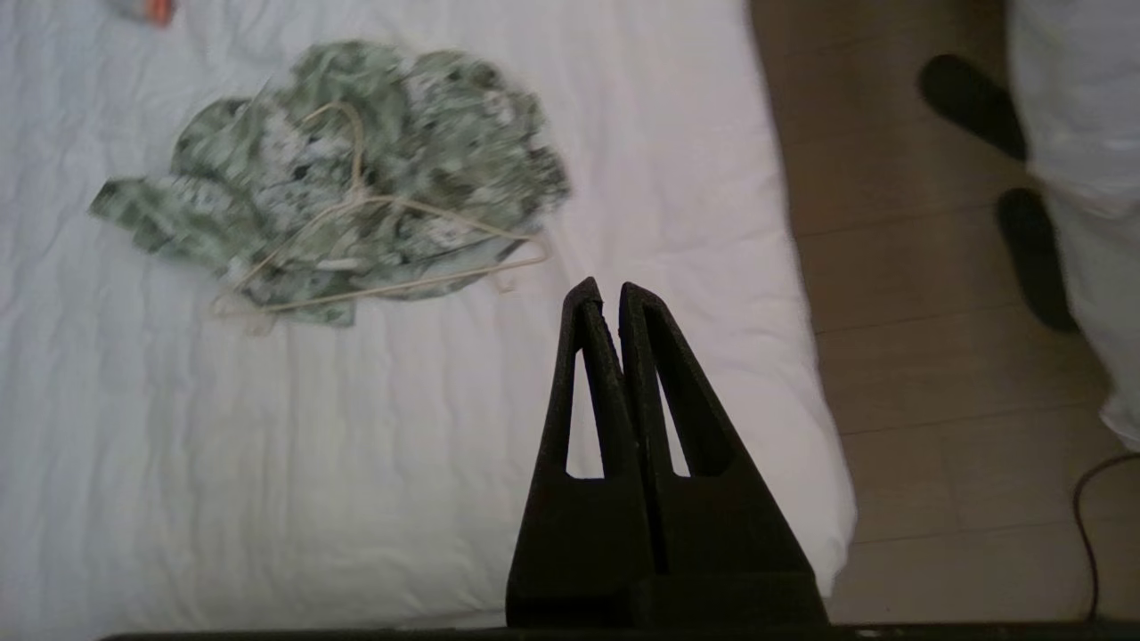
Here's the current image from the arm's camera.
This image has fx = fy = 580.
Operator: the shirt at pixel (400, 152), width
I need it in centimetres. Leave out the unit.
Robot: 25.9
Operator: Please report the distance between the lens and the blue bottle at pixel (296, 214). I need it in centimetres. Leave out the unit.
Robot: No blue bottle in this image
